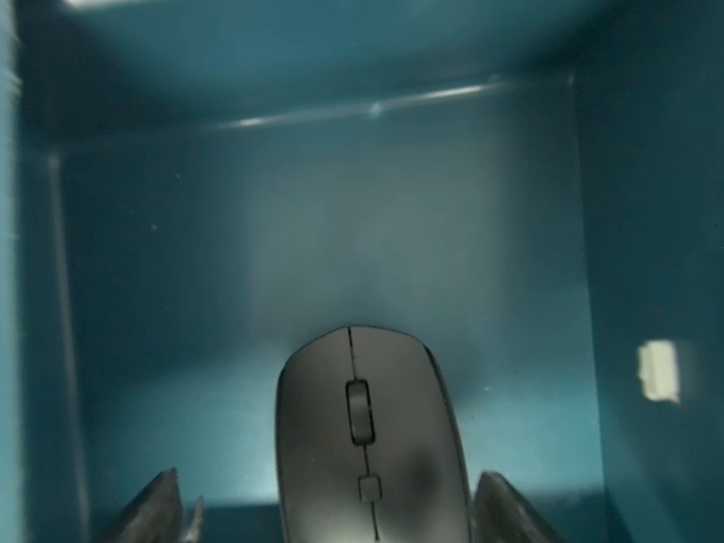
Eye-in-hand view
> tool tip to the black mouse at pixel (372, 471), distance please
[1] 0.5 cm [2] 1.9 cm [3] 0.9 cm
[2] 1.9 cm
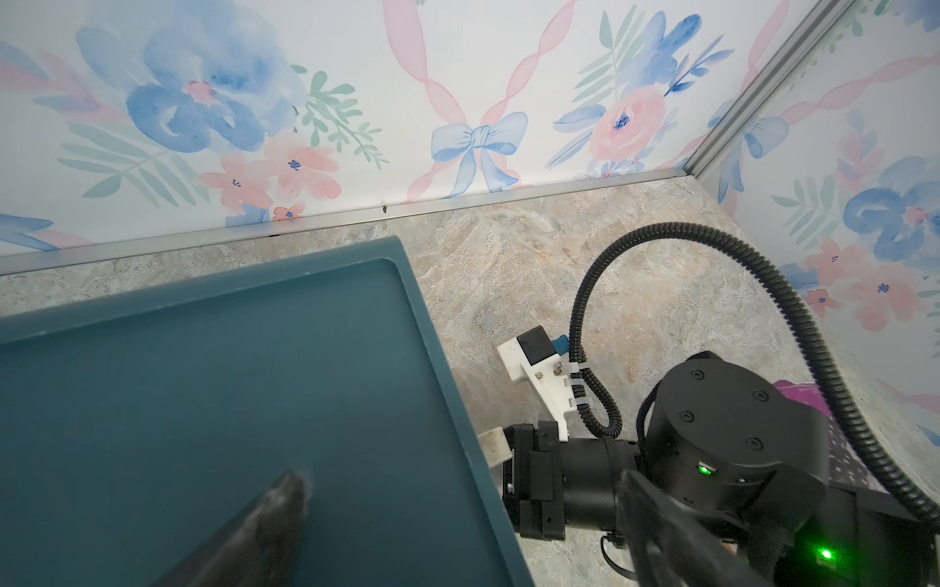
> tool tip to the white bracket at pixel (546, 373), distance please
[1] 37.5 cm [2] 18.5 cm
[2] 18.5 cm
